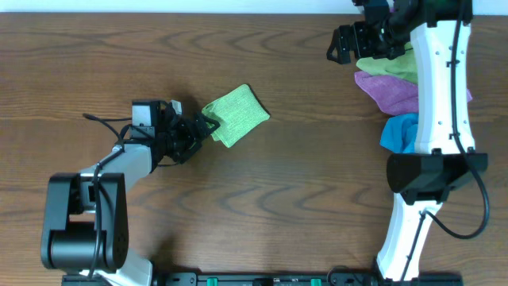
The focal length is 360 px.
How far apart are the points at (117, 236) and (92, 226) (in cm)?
3.5
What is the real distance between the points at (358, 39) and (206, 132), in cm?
37.2
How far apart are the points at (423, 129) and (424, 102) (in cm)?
3.9
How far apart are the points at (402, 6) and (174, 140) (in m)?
0.514
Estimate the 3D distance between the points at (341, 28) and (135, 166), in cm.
43.5
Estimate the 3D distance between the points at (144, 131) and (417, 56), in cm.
51.1
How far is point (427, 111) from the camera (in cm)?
50.4
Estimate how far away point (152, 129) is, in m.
0.729
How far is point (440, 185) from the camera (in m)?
0.544
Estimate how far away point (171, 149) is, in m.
0.794
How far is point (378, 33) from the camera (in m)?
0.618
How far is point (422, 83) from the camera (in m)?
0.515
